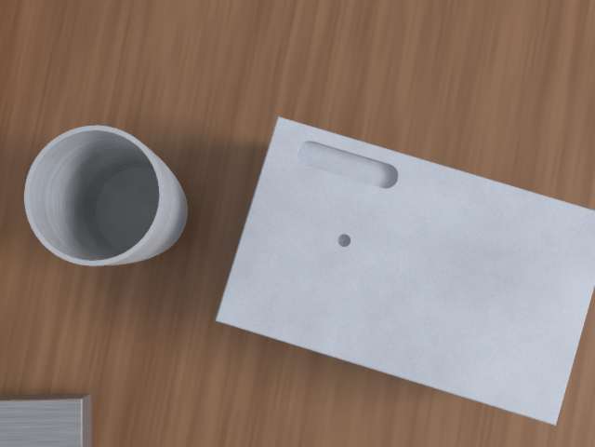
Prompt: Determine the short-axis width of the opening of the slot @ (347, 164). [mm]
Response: 10mm

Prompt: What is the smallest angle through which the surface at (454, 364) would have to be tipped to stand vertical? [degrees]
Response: 90 degrees

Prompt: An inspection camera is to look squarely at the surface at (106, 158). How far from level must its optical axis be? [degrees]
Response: 4 degrees

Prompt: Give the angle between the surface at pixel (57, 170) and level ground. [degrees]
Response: 89 degrees

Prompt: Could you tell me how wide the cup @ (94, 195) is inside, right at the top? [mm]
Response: 53mm

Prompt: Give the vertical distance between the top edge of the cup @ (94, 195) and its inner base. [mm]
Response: 77mm

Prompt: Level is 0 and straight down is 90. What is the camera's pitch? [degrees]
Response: 86 degrees

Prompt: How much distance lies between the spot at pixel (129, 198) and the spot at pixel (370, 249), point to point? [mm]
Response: 140mm

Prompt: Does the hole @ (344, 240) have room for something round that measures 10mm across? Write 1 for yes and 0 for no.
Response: 0

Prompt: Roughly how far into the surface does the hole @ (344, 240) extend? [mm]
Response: 3mm

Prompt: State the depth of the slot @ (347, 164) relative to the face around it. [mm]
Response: 4mm

